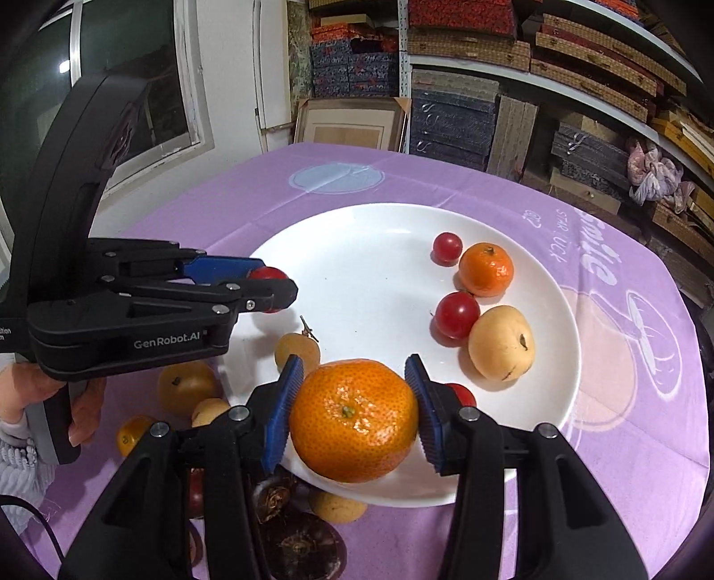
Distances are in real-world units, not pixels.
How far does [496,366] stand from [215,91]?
4.914 feet

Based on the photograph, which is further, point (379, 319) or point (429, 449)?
point (379, 319)

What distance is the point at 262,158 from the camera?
1.876ft

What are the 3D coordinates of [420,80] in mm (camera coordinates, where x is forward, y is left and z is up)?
(945, -306, 976)

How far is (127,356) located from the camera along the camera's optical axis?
0.07m

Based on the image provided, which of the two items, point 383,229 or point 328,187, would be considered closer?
point 383,229

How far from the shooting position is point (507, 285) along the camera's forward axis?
0.19 m

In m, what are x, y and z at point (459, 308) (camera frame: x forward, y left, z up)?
(0.170, -0.070, -0.010)

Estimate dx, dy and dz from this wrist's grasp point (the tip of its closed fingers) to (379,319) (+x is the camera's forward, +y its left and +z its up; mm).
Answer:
(73, -18, 17)

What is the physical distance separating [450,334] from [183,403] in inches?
6.99

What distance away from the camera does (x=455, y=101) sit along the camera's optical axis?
924 mm

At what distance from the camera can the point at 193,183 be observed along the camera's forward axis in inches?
43.04

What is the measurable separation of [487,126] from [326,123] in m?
0.80

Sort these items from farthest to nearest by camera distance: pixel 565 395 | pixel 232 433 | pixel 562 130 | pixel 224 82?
pixel 224 82 → pixel 562 130 → pixel 565 395 → pixel 232 433

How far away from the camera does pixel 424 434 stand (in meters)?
0.09

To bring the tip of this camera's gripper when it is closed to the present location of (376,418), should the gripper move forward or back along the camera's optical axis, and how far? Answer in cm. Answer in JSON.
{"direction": "back", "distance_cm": 4.7}

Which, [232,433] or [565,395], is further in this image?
[565,395]

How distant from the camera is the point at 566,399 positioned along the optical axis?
0.12 metres

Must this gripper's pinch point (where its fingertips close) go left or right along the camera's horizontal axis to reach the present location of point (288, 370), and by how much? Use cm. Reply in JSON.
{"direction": "left", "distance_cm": 2.7}

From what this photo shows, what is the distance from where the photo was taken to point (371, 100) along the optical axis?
3.505 ft

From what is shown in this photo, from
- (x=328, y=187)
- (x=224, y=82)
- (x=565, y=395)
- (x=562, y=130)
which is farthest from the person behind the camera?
(x=224, y=82)

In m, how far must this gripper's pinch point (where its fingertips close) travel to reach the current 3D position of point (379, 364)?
0.03

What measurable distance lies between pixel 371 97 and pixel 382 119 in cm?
14.5

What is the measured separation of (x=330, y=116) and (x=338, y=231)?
4.196 ft

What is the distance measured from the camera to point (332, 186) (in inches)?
16.02

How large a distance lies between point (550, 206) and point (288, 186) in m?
0.46

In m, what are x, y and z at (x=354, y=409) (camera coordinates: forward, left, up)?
(0.083, 0.000, -0.037)
